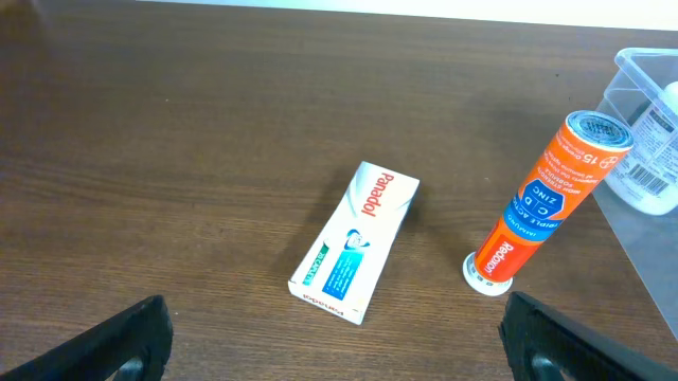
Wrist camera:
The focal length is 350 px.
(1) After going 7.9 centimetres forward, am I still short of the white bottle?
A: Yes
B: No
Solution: A
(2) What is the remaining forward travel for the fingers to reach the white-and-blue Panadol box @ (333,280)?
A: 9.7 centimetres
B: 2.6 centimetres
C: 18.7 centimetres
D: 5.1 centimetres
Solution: A
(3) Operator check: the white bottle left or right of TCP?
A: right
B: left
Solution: A
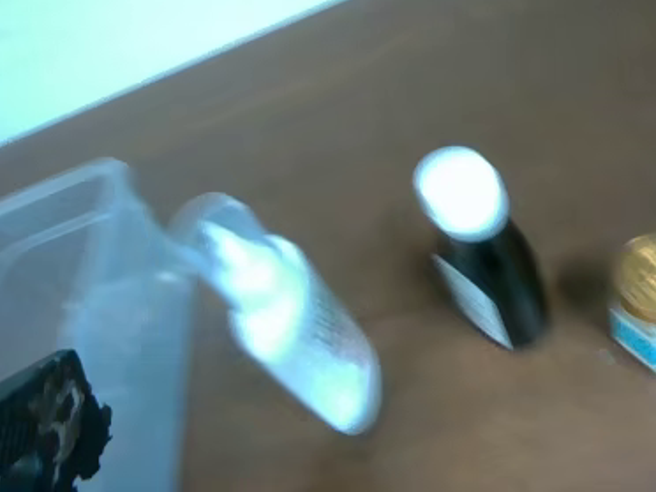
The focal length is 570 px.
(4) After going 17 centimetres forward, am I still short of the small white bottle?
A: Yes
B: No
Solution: B
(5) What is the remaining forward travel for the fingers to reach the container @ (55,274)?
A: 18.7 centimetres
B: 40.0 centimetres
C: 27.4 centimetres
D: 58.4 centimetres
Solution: C
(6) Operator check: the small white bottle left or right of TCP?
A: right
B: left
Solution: B
